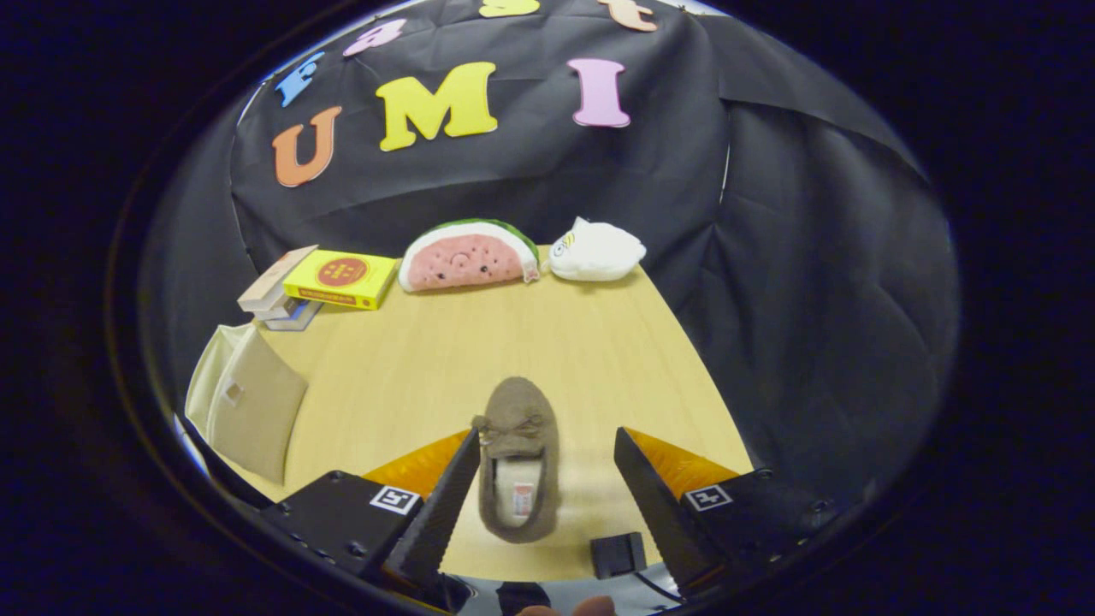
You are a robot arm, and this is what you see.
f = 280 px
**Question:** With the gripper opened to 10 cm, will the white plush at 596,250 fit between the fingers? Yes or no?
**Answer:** no

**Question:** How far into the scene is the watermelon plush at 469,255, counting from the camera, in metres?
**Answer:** The depth is 0.513 m.

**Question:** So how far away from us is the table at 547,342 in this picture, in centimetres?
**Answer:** Somewhere near 44.6 cm.

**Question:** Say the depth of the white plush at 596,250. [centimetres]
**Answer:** Roughly 52.0 cm from the viewpoint.

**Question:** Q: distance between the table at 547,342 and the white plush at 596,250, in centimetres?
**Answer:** Straight line: 22.8 cm.

